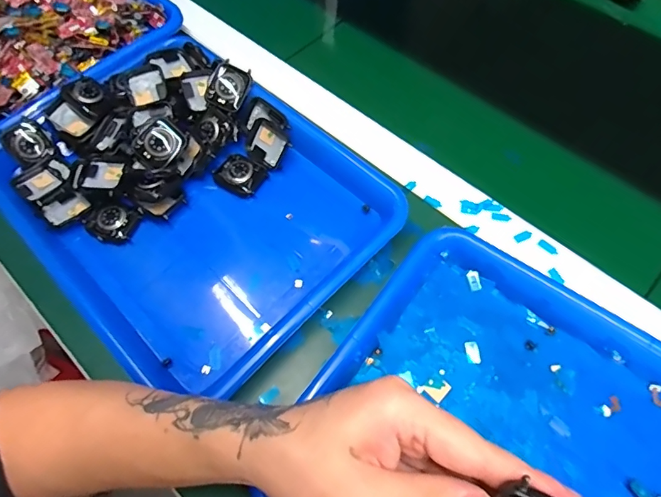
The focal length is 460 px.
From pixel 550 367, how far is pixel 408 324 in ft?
0.34

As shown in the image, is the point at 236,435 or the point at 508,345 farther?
the point at 508,345

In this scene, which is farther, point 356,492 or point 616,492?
point 616,492

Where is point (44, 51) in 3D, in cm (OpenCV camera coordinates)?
(-28.5, -19.6, 44.7)

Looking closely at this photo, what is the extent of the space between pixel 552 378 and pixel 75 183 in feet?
1.36

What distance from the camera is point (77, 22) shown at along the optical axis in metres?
0.46

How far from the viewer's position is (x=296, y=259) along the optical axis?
0.39 meters

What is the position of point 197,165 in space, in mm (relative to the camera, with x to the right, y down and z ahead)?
(-121, -75, 413)

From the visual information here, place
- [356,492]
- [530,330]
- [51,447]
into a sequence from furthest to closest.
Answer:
[530,330] → [51,447] → [356,492]

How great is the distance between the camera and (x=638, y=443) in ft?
1.04

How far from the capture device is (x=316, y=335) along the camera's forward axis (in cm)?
36.1

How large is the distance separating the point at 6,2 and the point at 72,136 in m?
0.18

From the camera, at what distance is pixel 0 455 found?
0.889ft

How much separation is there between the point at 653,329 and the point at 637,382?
0.05 metres

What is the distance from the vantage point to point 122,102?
1.404 feet

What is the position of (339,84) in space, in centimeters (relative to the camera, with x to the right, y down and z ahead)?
(2.1, -38.2, 107.0)

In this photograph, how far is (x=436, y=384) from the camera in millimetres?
332

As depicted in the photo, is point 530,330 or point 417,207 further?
point 417,207

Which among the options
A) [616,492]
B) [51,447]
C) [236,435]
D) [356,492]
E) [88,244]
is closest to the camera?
[356,492]

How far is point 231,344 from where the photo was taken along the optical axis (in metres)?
0.35

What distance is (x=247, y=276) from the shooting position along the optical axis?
38.2cm

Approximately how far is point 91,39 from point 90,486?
419 mm

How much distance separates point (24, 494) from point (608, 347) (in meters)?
0.41
